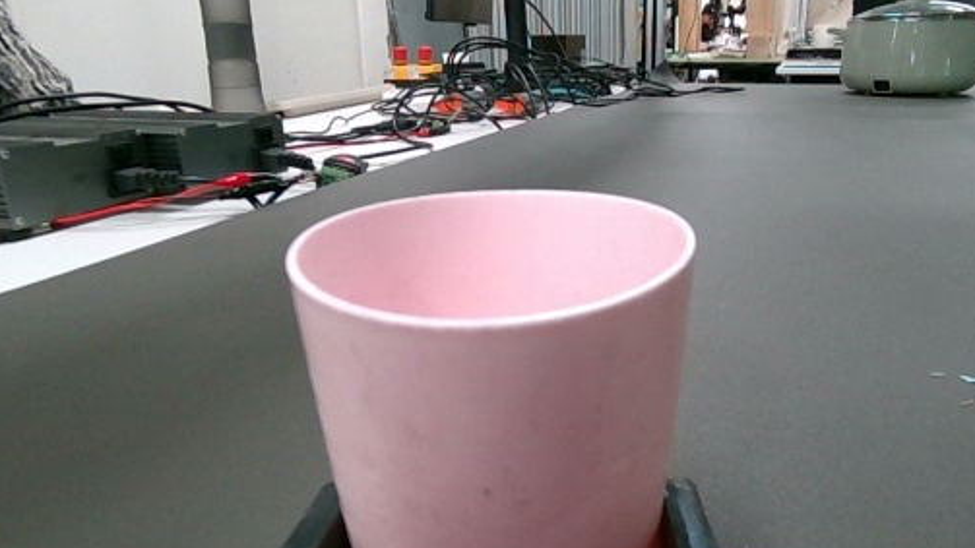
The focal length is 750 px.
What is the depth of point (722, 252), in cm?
40.9
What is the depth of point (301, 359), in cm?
28.6
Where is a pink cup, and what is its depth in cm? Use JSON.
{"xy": [491, 335], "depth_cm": 9.9}
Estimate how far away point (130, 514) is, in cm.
19.2
